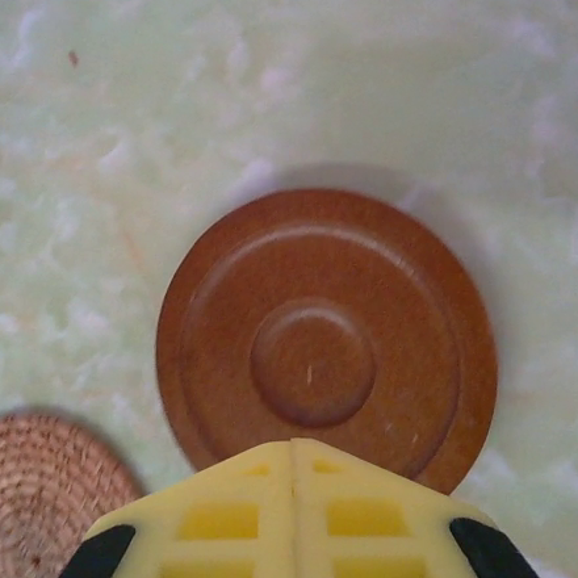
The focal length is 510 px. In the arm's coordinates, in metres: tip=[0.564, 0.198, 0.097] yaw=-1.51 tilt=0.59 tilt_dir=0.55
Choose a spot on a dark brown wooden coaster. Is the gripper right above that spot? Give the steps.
Dark brown wooden coaster: at (325, 343)
Where the gripper would land: (358, 399)
Gap right in the image: about -0.010 m
Gap up in the image: about 0.017 m
Image right, in the arm's axes = (cos(yaw), sin(yaw)) = (cos(-1.51), sin(-1.51)) = (0.061, -0.998)
Image up, in the arm's axes = (-sin(yaw), cos(yaw)) = (0.998, 0.061)
Move = gap right * image right + gap up * image up = -0.010 * (0.061, -0.998) + 0.017 * (0.998, 0.061) = (0.016, 0.011) m
Goal = tip + move = (0.564, 0.198) + (0.016, 0.011) = (0.580, 0.209) m
Distance to move = sqrt(0.016^2 + 0.011^2) = 0.019 m
Lined up (within 0.02 m)? 0.019 < 0.02, so yes
